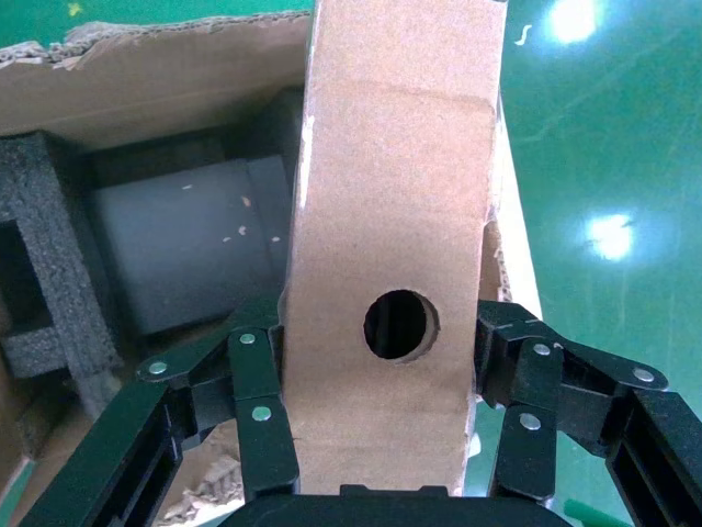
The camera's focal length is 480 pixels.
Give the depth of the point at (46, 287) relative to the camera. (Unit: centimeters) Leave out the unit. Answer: 39.4
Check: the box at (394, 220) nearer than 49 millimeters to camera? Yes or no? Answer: no
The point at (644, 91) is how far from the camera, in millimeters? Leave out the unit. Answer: 650
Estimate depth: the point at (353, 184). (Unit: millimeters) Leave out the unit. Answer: 119
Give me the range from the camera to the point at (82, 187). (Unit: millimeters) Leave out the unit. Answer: 478
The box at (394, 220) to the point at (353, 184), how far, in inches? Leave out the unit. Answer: 0.5
